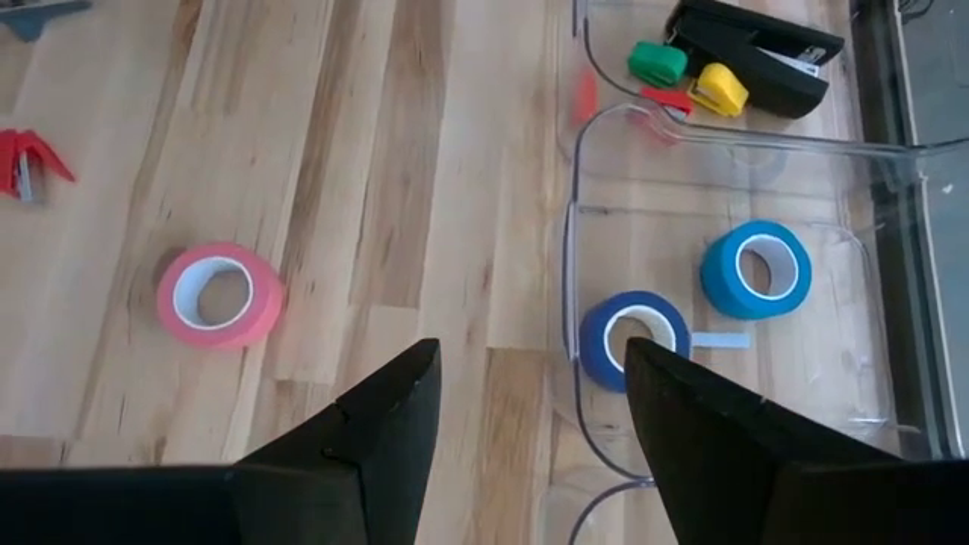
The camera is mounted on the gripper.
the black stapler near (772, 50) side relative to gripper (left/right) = Right.
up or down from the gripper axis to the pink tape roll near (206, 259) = Down.
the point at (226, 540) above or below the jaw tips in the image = Below.
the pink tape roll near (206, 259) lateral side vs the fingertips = Left.
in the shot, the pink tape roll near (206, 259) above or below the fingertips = Above.
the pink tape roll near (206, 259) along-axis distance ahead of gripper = 0.17 m.
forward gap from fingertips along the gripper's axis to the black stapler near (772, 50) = 0.30 m.
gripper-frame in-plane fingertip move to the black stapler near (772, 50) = 0.20 m to the right, 0.08 m up.
